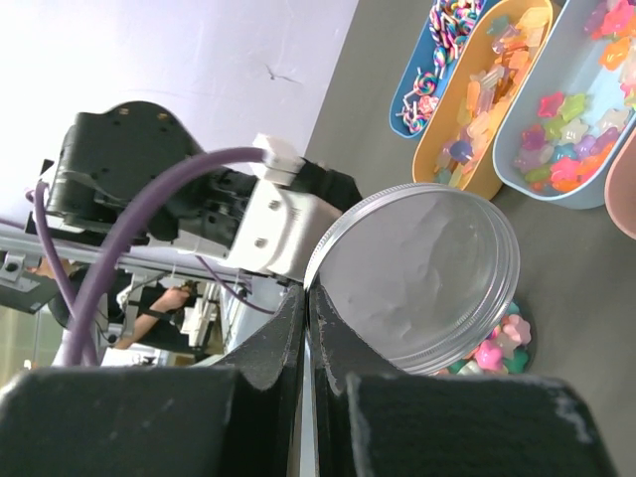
Could you estimate how far the lid at 422,273 is from the camera, in inches?
Answer: 6.4 inches
Say how far the lid at 422,273 is from the spot at 576,21. I need it in inches.
Answer: 10.8 inches
Can you tell how far the spot at 406,333 is from the camera, in inches?
Answer: 6.6 inches
what depth is the spot at 576,21 at
I need it in inches.
Answer: 11.6 inches
How far does the spot at 250,57 lie from the point of view of this shot, in inches?
Answer: 34.4 inches
